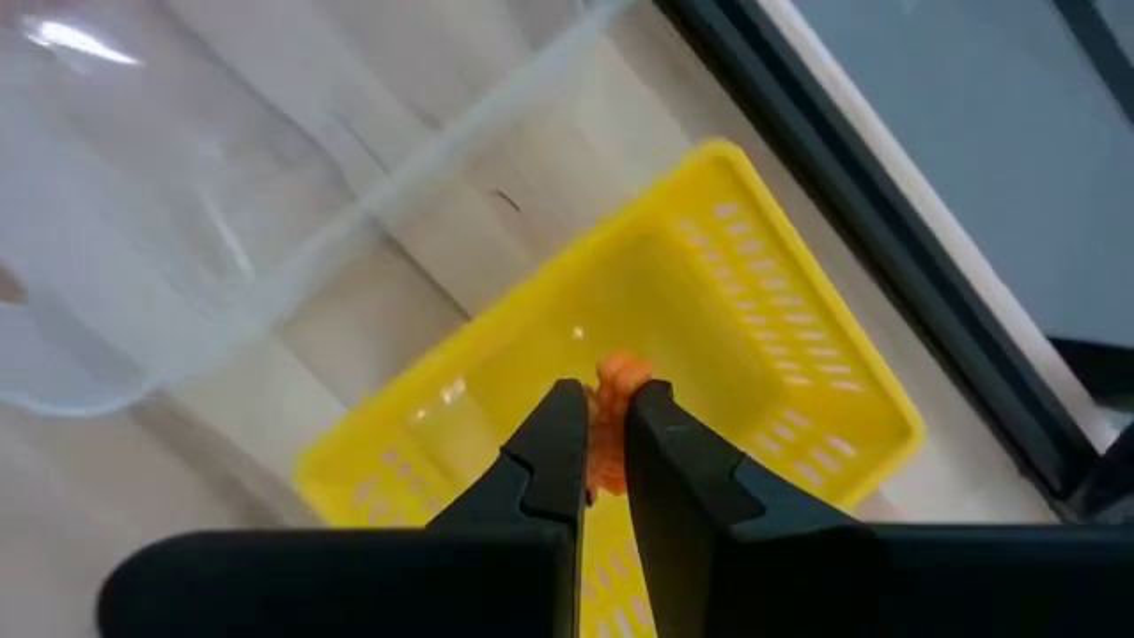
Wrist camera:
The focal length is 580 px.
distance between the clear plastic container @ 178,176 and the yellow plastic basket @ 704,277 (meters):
0.19
